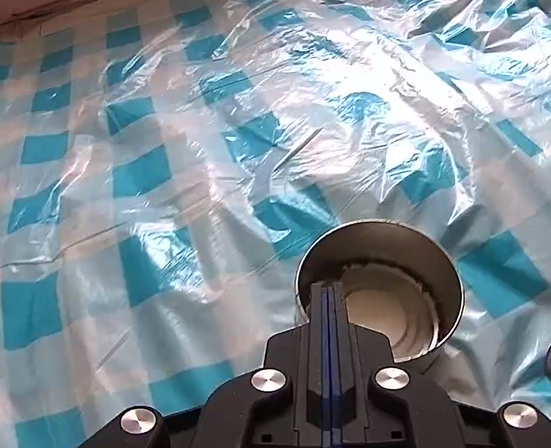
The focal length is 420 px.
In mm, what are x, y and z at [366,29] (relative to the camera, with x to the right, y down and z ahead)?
(111, -244, 474)

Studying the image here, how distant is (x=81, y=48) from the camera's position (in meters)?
0.55

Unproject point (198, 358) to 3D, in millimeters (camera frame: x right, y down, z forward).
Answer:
(-48, 82, 244)

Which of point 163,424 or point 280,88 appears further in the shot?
point 280,88

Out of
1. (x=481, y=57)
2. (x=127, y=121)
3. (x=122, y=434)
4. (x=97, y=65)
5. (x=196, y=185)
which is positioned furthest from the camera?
(x=97, y=65)

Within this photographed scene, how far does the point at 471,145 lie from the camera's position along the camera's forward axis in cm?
31.7

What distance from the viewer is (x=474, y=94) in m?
0.39

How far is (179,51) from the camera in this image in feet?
1.69

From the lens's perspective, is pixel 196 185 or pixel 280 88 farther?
pixel 280 88

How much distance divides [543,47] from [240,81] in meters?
0.39

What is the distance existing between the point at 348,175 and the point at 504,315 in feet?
0.53

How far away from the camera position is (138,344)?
0.819ft

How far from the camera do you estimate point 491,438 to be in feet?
0.21

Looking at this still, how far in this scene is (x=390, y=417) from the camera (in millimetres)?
75

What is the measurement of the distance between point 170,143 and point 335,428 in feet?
1.13

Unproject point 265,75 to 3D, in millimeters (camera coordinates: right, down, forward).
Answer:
(-14, -168, 452)

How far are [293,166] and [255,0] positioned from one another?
37.7 cm

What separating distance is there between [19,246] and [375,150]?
12.46 inches

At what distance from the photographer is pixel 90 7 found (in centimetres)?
62.0

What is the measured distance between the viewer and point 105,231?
30.8 centimetres

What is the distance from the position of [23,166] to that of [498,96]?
0.51 metres

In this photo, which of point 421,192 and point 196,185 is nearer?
point 421,192

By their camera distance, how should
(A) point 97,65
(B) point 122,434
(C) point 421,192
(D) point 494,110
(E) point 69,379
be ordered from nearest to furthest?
(B) point 122,434 → (E) point 69,379 → (C) point 421,192 → (D) point 494,110 → (A) point 97,65
